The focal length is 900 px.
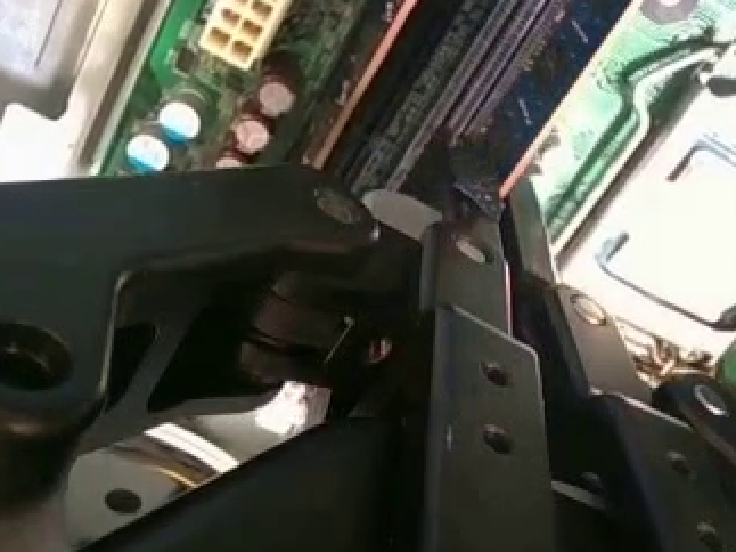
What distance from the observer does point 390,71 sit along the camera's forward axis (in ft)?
0.544

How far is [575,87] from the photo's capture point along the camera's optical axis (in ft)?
0.482

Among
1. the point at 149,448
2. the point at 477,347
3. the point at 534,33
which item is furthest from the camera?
the point at 149,448

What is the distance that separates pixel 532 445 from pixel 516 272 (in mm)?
54

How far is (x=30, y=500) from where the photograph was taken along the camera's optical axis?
0.236 feet

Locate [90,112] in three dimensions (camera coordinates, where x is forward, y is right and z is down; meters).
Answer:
(0.194, -0.058, -0.035)

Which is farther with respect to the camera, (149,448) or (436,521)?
(149,448)

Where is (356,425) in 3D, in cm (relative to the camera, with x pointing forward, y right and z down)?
(8.9, -0.1, 1.5)

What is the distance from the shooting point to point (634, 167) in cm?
18.0

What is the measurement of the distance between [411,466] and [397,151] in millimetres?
103

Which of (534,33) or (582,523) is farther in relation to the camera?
(534,33)

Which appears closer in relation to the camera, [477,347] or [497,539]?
[497,539]

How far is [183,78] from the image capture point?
0.580 feet

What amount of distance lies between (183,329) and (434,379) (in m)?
0.028

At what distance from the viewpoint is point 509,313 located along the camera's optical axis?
0.377 feet

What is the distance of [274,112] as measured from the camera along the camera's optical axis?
0.168 meters

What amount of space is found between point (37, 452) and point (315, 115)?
4.37 inches

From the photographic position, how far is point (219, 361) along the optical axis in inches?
4.19

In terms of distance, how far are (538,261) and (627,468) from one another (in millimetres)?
55

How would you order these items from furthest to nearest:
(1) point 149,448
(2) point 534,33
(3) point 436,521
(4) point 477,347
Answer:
(1) point 149,448 > (2) point 534,33 > (4) point 477,347 > (3) point 436,521

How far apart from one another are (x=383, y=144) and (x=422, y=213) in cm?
4.5

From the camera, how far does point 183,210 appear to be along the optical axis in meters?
0.098

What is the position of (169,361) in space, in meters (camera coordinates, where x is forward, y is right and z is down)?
(0.100, -0.021, 0.009)
